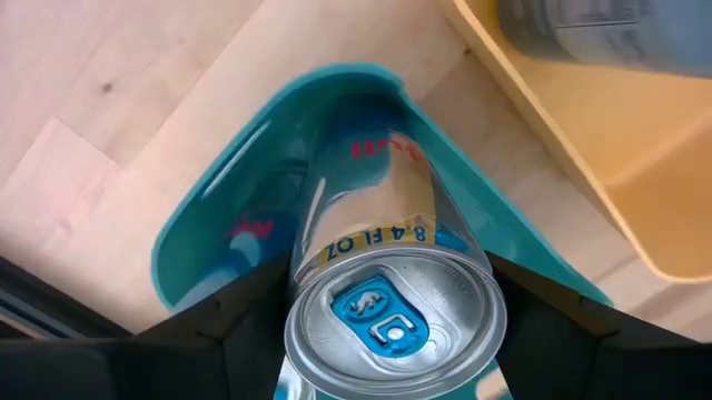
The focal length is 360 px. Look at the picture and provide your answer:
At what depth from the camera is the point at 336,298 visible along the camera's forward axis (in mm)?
79

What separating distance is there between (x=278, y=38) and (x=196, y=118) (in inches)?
2.59

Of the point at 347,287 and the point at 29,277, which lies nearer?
the point at 347,287

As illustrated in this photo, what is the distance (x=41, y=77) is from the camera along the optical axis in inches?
7.67

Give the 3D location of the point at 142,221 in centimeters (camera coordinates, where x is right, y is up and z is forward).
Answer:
(-14.0, -1.2, 23.2)

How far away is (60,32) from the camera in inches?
7.33

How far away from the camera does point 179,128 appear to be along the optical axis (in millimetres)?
208

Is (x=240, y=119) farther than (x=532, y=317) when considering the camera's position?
Yes

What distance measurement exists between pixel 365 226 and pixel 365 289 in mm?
14

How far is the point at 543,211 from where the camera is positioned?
0.770ft

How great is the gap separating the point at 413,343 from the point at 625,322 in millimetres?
42

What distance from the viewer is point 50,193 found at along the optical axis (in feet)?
0.731

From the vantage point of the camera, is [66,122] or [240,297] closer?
[240,297]

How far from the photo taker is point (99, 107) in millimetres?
202

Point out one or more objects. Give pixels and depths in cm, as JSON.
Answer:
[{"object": "blue-and-silver soda can", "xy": [384, 278], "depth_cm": 7.8}]

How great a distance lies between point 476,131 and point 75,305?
0.296m

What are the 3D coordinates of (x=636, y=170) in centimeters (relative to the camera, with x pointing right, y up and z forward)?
(17.0, 2.0, 21.8)

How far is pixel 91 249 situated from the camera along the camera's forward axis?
239mm
